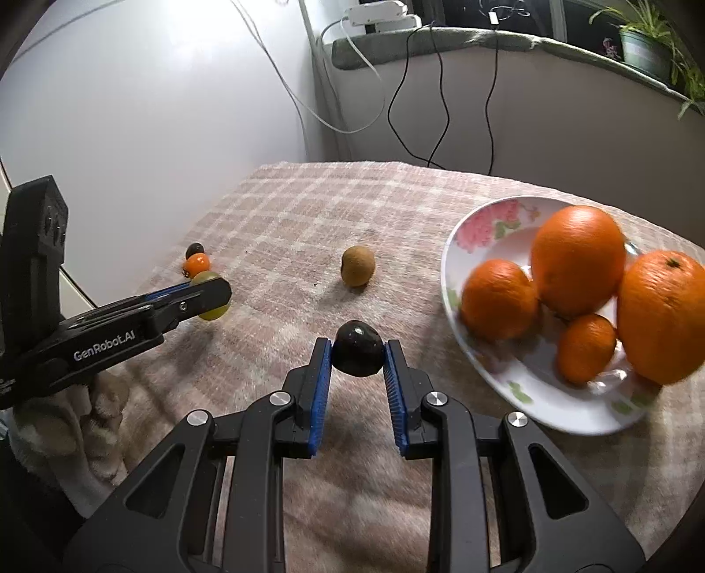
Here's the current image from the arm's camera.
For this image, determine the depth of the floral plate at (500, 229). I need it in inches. Approximately 7 inches.
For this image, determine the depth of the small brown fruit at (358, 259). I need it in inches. Approximately 7 inches.
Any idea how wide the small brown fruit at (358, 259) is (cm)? Approximately 2 centimetres.
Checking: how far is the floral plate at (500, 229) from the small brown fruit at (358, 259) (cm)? Approximately 11 centimetres.
